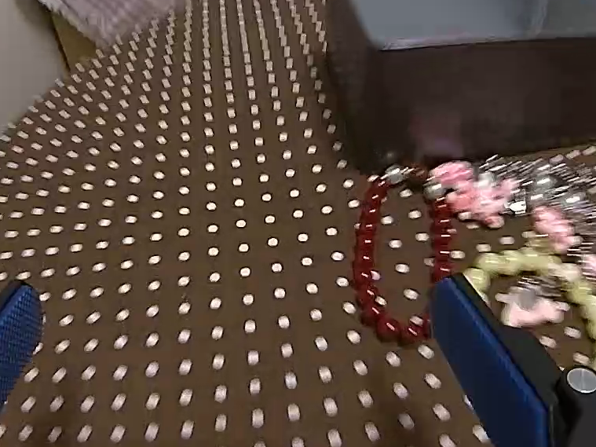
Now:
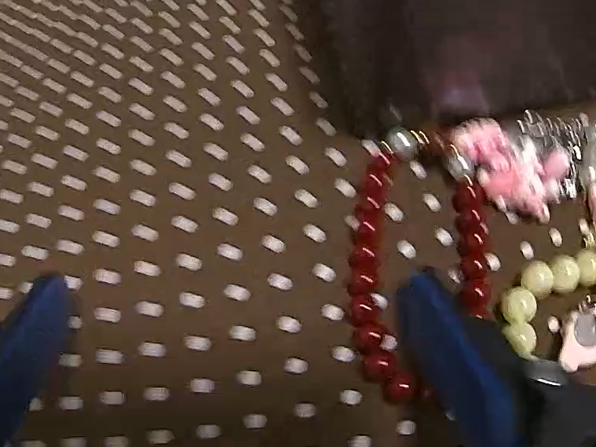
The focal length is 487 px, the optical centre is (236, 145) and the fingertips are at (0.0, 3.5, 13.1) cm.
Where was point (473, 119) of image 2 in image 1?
[449, 161]
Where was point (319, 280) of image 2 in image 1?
[332, 263]
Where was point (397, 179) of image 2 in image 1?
[390, 198]
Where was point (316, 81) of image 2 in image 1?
[333, 133]
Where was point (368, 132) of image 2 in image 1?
[372, 169]
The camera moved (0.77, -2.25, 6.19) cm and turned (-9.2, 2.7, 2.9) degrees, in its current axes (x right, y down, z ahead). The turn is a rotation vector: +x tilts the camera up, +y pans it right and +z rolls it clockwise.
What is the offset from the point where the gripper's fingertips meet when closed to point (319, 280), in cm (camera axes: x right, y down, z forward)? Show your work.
Same point in image 1: (332, 263)
Lens distortion: small
Without the rotation = (332, 263) rotated by (9.2, -2.7, -2.9) degrees = (310, 178)
Disparity in y = 178 - 280 = -102 px
Pixels from centre = 178 - 145 = 33 px
Depth = (focal length · move down - pixels from centre · move ahead) / disparity = (487 · (-2.25) - 33 · 6.19) / (-102) = (-1095.75 - 204.27) / (-102) = -1300.02 / (-102) = 12.7 cm
Right of the camera ≈ 2.2 cm
Down from the camera ≈ 3.7 cm
Offset = (right, down, depth) - fingertips = (2.2, 3.7, 12.7) - (0.0, 3.5, 13.1) = (2.2, 0.2, -0.4) cm
Between the fingers? maybe
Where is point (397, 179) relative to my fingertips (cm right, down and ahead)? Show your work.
Same point in image 1: (390, 198)
Lens distortion: small
Without the rotation = (390, 198) rotated by (9.2, -2.7, -2.9) degrees = (365, 112)
Disparity in y = 112 - 179 = -67 px
Pixels from centre = 112 - 145 = -33 px
Depth = (focal length · move down - pixels from centre · move ahead) / disparity = (487 · (-2.25) - (-33) · 6.19) / (-67) = (-1095.75 - (-204.27)) / (-67) = -891.48 / (-67) = 13.3 cm
Right of the camera ≈ 4.6 cm
Down from the camera ≈ 1.0 cm
Offset = (right, down, depth) - fingertips = (4.6, 1.0, 13.3) - (0.0, 3.5, 13.1) = (4.6, -2.5, 0.2) cm
Between the fingers? no
